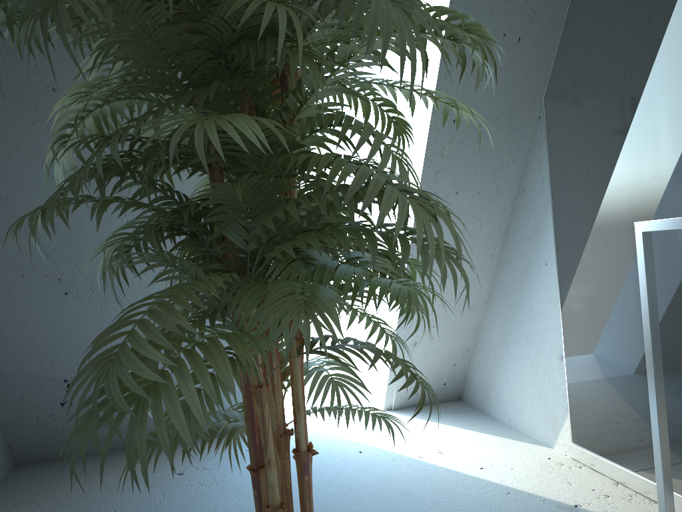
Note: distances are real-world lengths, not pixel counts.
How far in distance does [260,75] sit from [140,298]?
1522 mm

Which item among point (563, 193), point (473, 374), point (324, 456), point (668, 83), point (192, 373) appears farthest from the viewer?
point (473, 374)

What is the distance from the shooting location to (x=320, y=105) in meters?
1.10

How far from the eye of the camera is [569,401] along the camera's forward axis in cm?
223

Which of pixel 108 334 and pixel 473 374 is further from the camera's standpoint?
pixel 473 374

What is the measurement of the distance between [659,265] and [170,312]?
150cm

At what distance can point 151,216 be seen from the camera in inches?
40.0

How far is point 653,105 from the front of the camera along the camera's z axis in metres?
1.70

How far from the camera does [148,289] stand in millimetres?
2327

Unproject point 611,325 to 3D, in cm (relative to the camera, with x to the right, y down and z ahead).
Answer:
(90, 23, 195)

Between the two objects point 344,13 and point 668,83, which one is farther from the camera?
point 668,83

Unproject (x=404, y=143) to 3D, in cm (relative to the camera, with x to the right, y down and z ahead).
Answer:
(14, -25, 134)

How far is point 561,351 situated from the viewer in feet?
7.38

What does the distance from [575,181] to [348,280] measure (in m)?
1.43

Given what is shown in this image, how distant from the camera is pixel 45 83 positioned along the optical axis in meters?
1.80

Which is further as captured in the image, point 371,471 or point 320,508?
point 371,471

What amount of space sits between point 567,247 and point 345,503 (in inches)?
47.2

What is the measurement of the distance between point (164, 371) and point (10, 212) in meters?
1.59

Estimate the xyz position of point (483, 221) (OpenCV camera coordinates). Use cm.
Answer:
(61, -15, 252)

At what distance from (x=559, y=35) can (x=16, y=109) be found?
183 cm

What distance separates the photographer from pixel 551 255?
2.26m

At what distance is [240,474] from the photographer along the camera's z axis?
236cm

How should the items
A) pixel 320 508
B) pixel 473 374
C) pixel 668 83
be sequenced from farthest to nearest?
pixel 473 374 > pixel 320 508 > pixel 668 83
